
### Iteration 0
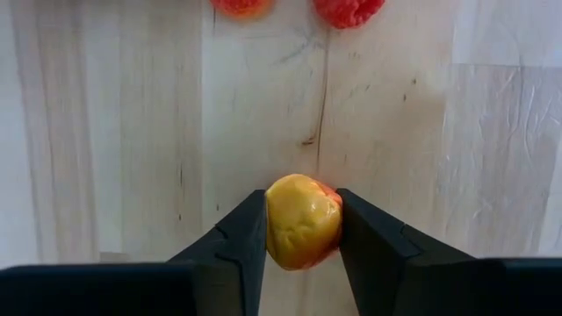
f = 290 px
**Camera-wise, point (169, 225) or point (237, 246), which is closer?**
Point (237, 246) sits closer.

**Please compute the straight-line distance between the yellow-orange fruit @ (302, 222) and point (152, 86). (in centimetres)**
roughly 7.4 cm


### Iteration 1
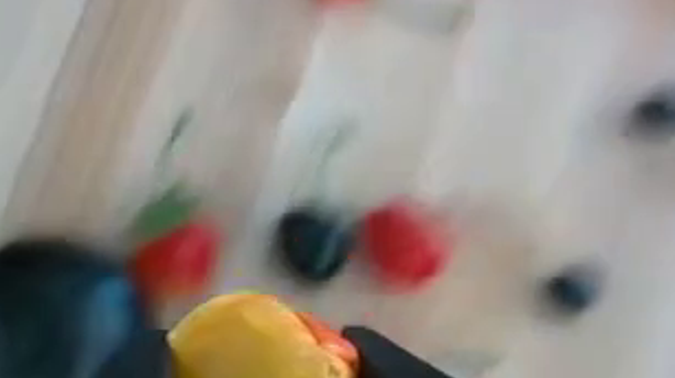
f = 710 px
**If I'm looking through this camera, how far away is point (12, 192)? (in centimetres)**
Close to 21.2 cm.

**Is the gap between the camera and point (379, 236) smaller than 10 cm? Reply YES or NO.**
NO.

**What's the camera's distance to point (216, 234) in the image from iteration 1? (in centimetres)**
22.1 cm or so.


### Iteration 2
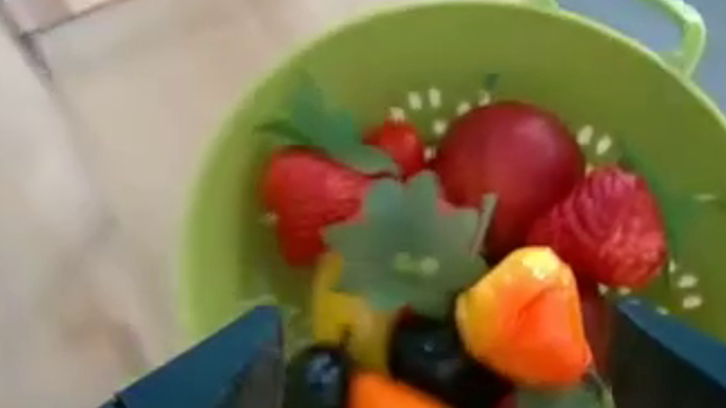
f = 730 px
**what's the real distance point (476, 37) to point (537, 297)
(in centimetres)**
Estimated: 9.0 cm.

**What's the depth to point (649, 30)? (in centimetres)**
Roughly 154.7 cm.

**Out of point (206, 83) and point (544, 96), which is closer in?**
It looks like point (544, 96) is nearer.


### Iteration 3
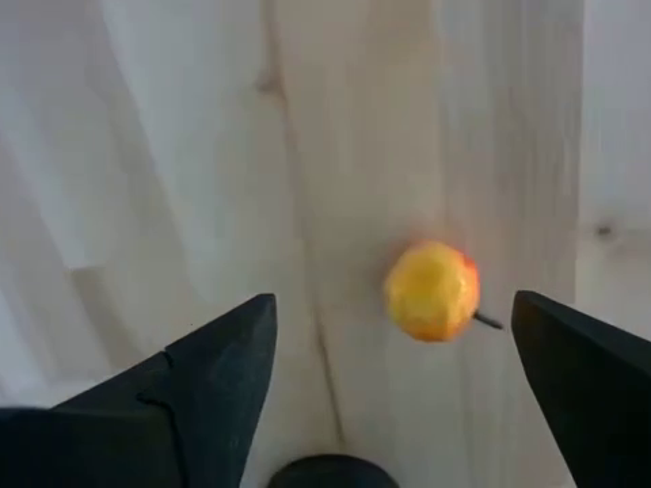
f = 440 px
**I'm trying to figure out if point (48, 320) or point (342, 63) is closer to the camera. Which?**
Point (342, 63) is nearer the lens.

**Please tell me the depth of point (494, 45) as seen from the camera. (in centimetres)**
Close to 12.4 cm.

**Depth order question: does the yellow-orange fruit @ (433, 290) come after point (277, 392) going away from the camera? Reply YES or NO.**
NO.

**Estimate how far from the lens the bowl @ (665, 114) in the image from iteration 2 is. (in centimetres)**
About 20.1 cm from the camera.

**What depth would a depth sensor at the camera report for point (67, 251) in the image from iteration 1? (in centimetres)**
It's roughly 17.5 cm from the lens.

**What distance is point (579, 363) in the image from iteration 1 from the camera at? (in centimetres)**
23.5 cm or so.

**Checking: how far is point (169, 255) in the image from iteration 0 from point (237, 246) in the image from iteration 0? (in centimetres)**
It's about 6.7 cm.

